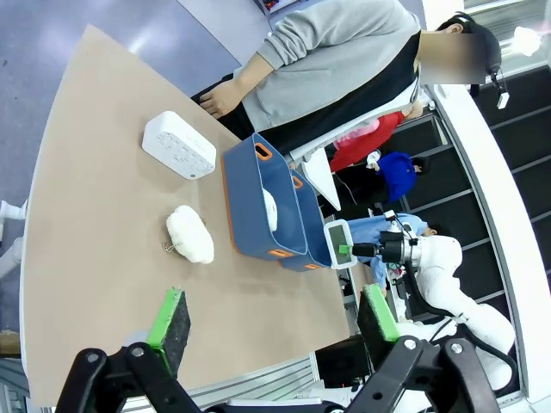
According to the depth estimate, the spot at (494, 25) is 2.54 m from the camera.
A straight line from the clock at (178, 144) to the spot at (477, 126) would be 3.83 m long.
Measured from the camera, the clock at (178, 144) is 0.48 m away.
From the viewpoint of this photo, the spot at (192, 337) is 0.45 m away.
